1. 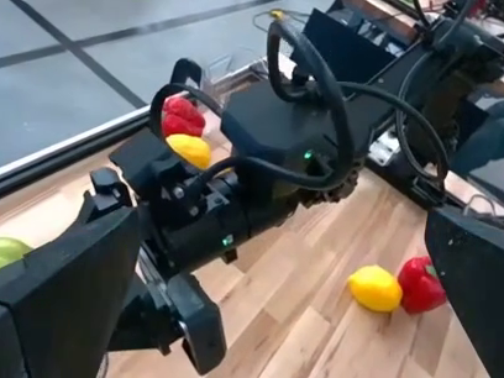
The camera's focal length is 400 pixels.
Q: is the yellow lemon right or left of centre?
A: Right.
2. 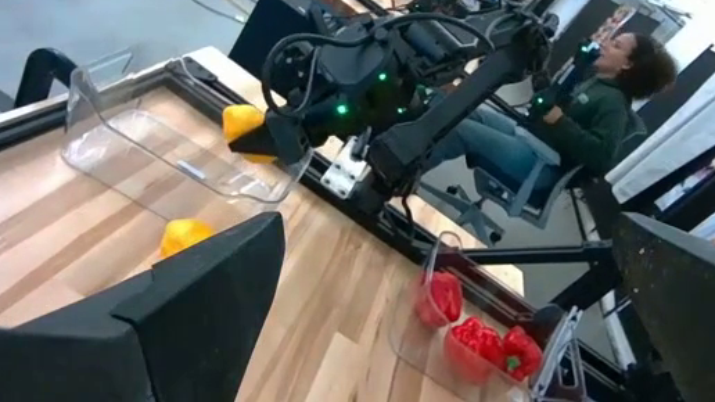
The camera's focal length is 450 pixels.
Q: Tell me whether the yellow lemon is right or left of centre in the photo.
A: Left.
